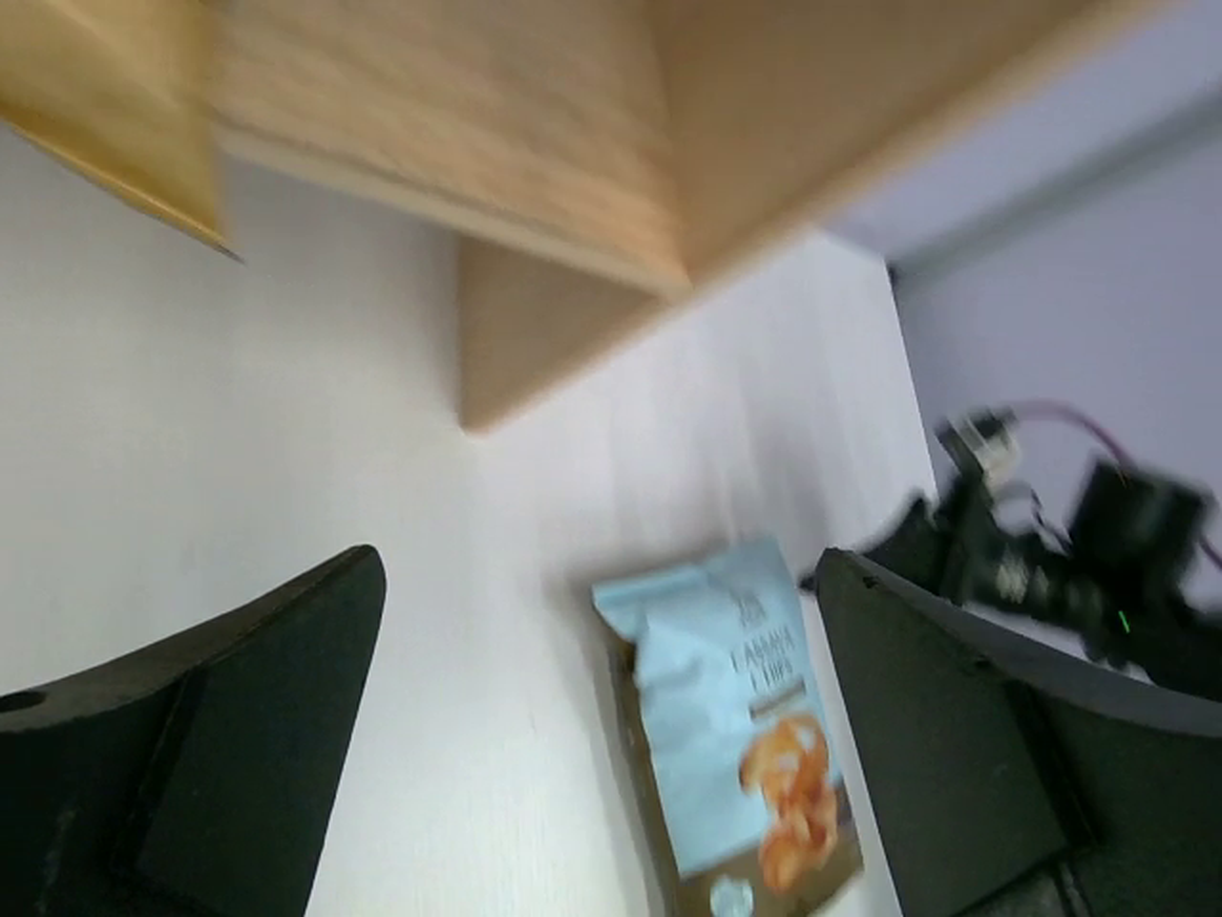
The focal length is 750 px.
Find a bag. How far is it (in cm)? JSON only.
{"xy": [739, 784], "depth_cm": 45.6}
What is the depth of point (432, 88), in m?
0.268
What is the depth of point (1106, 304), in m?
0.810
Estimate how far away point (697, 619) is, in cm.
46.9
